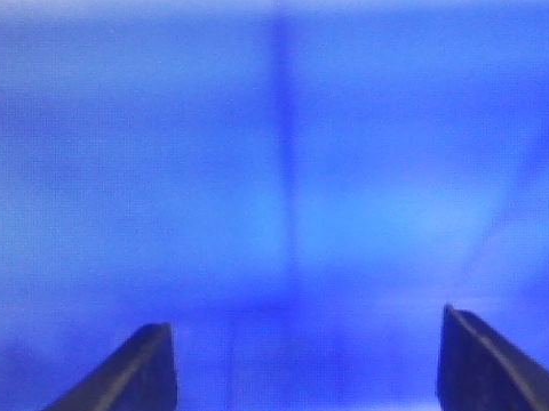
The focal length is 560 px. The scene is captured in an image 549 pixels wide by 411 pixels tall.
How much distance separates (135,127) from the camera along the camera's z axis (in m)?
0.145

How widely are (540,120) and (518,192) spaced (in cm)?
3.4

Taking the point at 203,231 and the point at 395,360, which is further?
the point at 395,360

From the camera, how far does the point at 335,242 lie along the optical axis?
19.8cm

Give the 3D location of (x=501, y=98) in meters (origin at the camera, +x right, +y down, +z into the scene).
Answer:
(0.056, -0.026, 0.137)

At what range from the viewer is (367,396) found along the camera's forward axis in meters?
0.234

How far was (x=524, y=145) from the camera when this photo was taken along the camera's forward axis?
15.3 cm

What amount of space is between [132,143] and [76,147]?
1.5 cm

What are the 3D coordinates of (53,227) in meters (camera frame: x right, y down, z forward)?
(-0.072, 0.007, 0.188)

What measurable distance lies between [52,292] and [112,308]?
2.6 cm

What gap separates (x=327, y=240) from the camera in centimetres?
19.7

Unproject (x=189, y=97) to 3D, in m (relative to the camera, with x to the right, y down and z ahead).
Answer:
(-0.020, -0.026, 0.135)

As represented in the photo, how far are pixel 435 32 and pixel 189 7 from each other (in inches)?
2.05

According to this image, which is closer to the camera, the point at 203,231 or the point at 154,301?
the point at 203,231

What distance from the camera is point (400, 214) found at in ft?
0.597

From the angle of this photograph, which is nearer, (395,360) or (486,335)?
(486,335)

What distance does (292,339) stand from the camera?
0.809 ft

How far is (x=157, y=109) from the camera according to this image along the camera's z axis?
139mm

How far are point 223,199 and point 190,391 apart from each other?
4.10 inches

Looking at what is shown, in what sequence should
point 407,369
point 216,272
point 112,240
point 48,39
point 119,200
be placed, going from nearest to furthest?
1. point 48,39
2. point 119,200
3. point 112,240
4. point 216,272
5. point 407,369

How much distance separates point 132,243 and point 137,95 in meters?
0.075

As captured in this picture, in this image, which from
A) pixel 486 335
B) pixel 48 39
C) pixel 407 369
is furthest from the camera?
pixel 407 369

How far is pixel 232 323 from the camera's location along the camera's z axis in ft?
0.821
